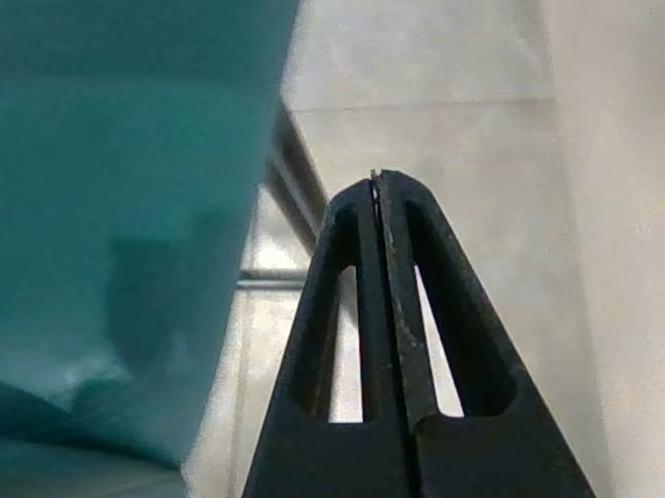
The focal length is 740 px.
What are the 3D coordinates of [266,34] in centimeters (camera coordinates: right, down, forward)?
(-2.2, -7.3, 24.8)

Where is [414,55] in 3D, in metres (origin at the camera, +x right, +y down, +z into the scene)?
(0.113, -0.266, 1.005)

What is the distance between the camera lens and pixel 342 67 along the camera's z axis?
101.0 cm

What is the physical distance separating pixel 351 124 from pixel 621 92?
1.465 ft

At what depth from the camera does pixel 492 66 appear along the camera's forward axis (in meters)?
0.981

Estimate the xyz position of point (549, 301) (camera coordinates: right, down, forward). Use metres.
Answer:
(0.237, 0.057, 0.810)

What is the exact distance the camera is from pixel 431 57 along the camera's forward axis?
1.001 metres

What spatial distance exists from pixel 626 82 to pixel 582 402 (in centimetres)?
33.8

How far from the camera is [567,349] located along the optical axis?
0.781 metres

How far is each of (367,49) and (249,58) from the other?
0.818m

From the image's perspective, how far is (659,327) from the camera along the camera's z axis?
0.473 m

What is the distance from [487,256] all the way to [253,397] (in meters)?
0.303

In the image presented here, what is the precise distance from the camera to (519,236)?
2.799ft

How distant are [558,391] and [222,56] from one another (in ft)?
2.024

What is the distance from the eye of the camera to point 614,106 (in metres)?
0.576

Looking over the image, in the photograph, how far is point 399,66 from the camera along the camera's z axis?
3.276 ft

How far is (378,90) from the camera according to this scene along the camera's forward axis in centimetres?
98.2
